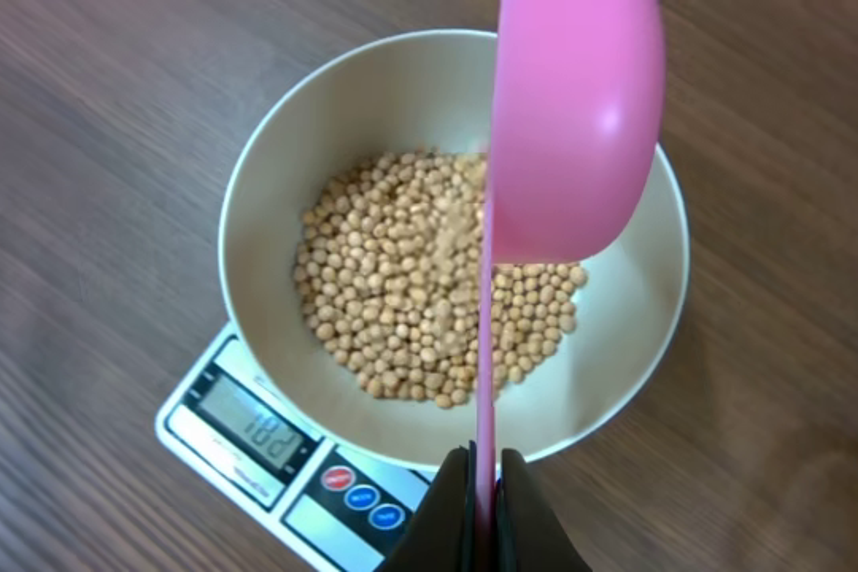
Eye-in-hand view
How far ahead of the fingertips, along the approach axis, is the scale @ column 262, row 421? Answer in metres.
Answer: 0.122m
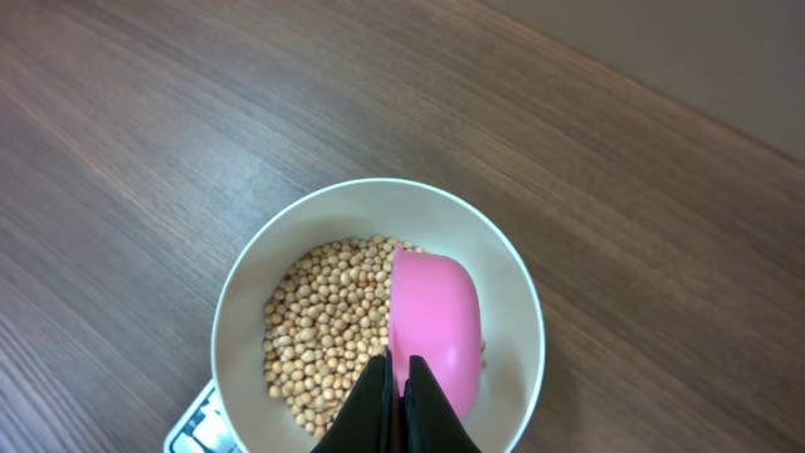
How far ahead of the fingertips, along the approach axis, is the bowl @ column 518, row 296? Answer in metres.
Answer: 0.113m
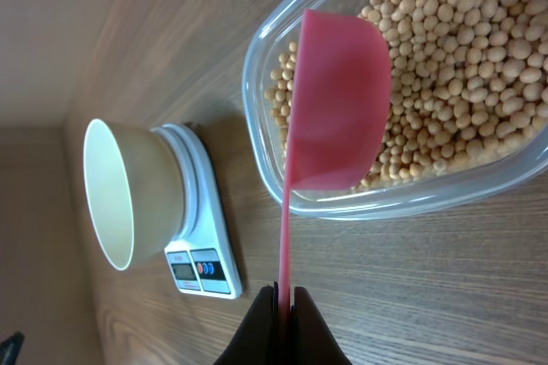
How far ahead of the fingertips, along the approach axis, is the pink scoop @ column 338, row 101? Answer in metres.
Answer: 0.037m
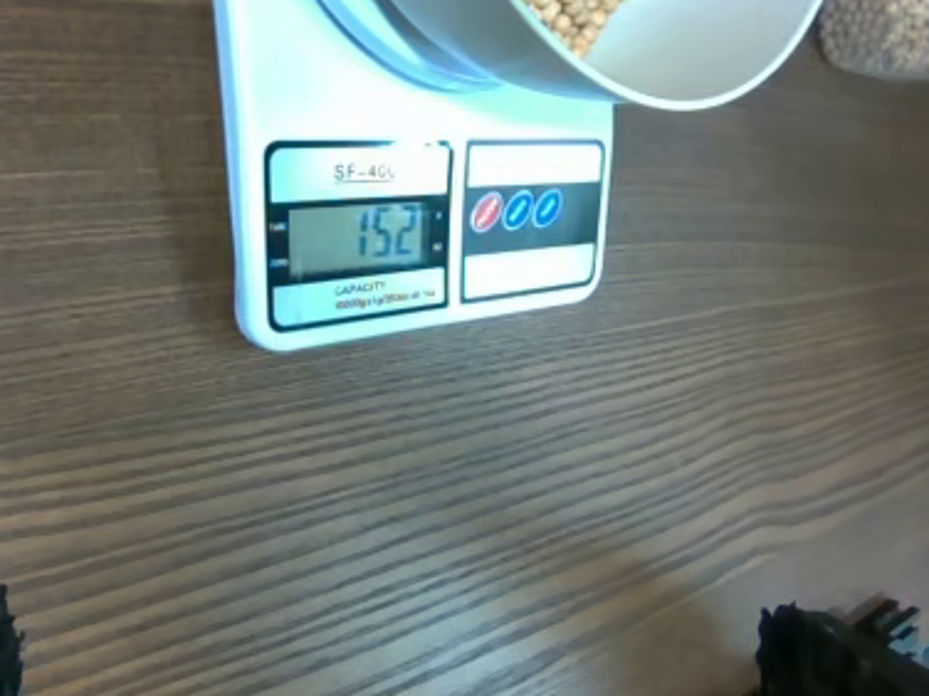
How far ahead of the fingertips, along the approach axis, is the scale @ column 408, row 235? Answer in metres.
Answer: 0.178m
